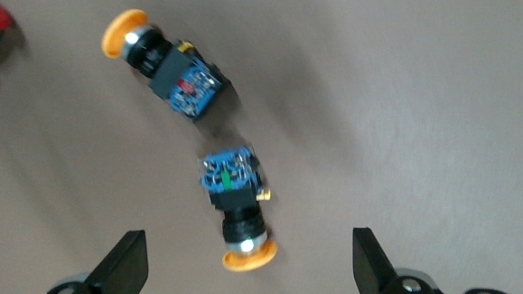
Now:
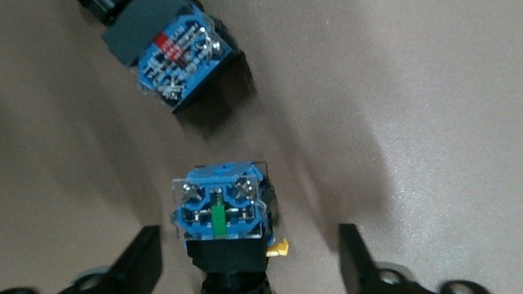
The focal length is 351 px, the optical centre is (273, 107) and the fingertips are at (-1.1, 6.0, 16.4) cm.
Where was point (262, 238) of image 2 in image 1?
[252, 188]
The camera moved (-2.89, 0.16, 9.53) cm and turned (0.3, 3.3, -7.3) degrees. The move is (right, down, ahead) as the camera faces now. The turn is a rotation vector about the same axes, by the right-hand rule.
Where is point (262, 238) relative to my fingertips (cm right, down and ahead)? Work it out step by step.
Same point in image 1: (252, 188)
Lens distortion: small
Corrected for the turn = (252, 188) rotated by (-0.3, -3.3, 7.3) degrees = (221, 186)
Parallax in y = 186 - 238 = -52 px
Pixels from centre = 186 - 107 = 79 px
Depth = (focal length × move down - pixels from centre × move ahead) / parallax = (351 × 0.16 - 79 × 9.53) / (-52) = (56.16 - 752.87) / (-52) = -696.71 / (-52) = 13.4 cm
Right of the camera = (x - centre x) × depth / focal length = (262 - 273) × 13.4 / 351 = -0.4 cm
Down from the camera = (y - centre y) × depth / focal length = (238 - 107) × 13.4 / 351 = 5.0 cm
Offset = (right, down, depth) - fingertips = (-0.4, 5.0, 13.4) - (-1.1, 6.0, 16.4) = (0.7, -1.0, -3.0) cm
Would closing now pinch that exact spot? maybe
